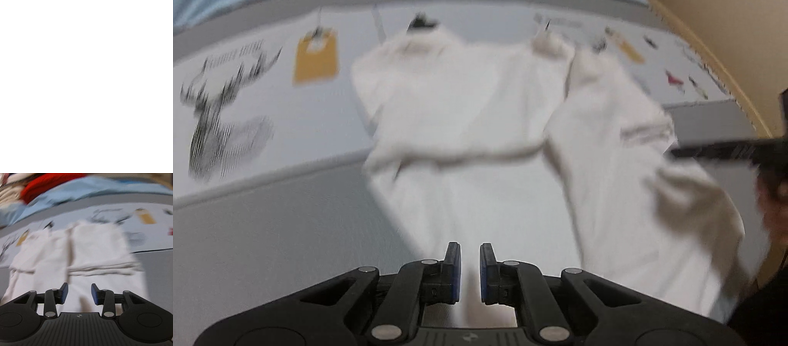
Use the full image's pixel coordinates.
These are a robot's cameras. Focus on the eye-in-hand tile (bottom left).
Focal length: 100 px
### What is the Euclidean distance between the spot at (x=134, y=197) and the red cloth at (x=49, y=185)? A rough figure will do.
59 cm

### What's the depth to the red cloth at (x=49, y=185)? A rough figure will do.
54 cm

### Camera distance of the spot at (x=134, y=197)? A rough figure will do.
44 cm

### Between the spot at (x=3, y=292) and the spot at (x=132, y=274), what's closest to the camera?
the spot at (x=132, y=274)

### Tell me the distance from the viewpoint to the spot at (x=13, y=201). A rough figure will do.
62 cm

